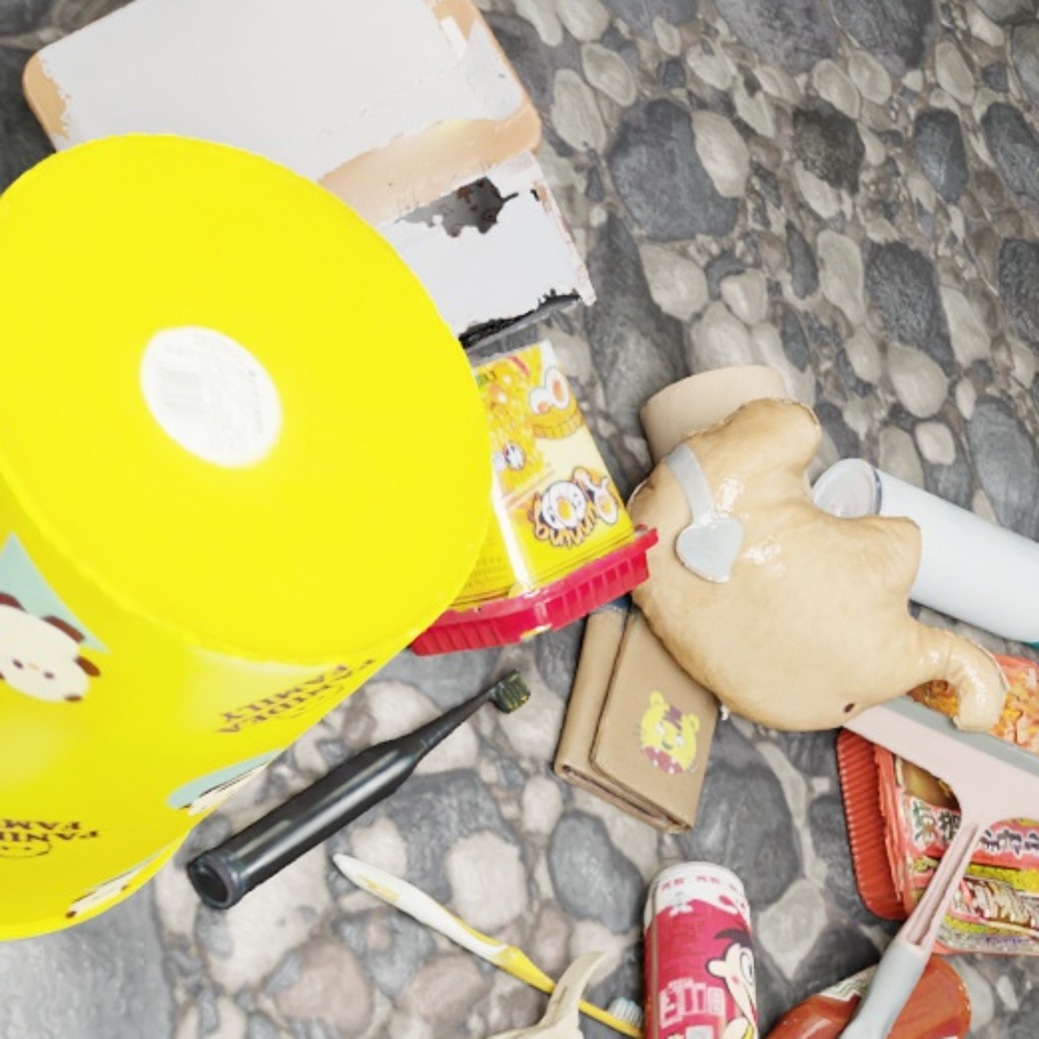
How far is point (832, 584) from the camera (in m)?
0.911
